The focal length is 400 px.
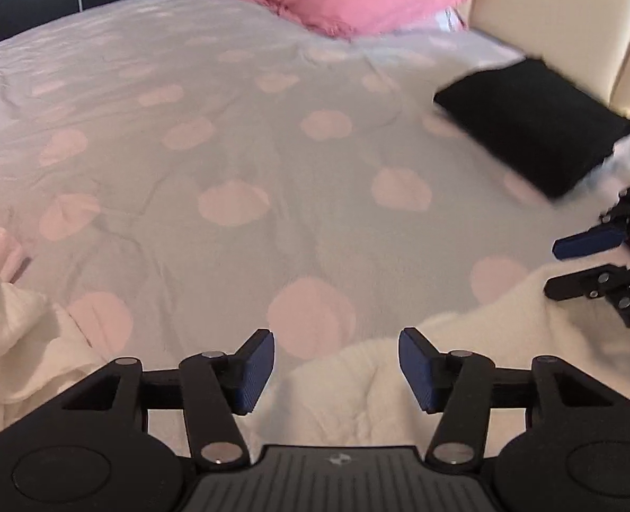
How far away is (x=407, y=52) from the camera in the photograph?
719 mm

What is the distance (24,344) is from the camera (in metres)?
0.220

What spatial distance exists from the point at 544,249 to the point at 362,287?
211 millimetres

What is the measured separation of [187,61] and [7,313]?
22.73 inches

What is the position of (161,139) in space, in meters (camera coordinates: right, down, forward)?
(-0.193, -0.143, 0.453)

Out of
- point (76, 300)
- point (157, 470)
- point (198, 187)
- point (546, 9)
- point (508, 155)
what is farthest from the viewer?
point (546, 9)

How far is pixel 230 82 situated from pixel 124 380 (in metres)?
0.580

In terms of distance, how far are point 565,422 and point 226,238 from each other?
1.053 feet

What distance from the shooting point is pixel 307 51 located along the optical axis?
0.684 metres

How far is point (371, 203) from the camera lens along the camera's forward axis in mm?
396

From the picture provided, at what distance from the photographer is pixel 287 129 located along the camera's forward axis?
48.1 centimetres

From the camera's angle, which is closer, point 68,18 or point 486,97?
point 486,97

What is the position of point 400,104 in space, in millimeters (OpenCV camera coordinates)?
(126, -227, 553)

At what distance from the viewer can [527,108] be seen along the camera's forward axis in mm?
434

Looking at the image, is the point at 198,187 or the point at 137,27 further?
the point at 137,27

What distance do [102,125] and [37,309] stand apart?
1.102ft

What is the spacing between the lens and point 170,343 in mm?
276

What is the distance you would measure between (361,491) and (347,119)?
506mm

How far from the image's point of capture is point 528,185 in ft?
1.456

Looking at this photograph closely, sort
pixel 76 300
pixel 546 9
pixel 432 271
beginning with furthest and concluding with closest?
pixel 546 9, pixel 432 271, pixel 76 300

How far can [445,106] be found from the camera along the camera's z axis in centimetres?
51.5

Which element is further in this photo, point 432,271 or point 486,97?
point 486,97

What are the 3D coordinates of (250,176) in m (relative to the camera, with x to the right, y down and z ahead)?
(-0.068, -0.083, 0.411)
